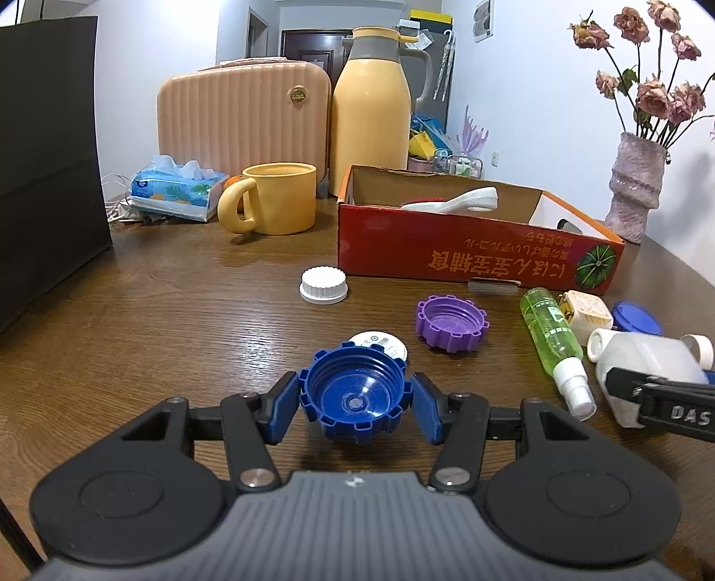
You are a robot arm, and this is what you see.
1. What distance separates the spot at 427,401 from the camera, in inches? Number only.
4.6
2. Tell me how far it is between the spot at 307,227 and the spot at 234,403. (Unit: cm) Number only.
34.9
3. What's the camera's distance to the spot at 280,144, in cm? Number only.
49.3
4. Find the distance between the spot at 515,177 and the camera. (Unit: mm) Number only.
1543
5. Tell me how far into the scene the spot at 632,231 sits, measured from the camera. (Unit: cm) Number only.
54.5
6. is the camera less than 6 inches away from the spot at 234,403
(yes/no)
yes
